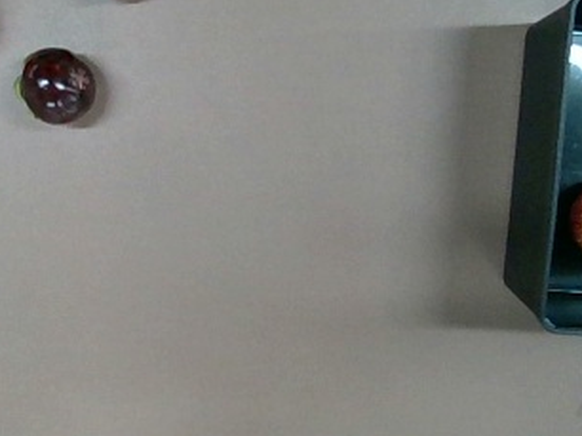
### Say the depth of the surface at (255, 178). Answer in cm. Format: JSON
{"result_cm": 62.5}

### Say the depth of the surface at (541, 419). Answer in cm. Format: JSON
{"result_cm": 67.1}

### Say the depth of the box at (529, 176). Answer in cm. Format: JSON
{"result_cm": 59.6}

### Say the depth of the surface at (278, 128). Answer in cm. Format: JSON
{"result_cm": 62.1}

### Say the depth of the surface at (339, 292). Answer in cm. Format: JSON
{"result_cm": 64.3}

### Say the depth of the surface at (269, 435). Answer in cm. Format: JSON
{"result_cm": 65.6}

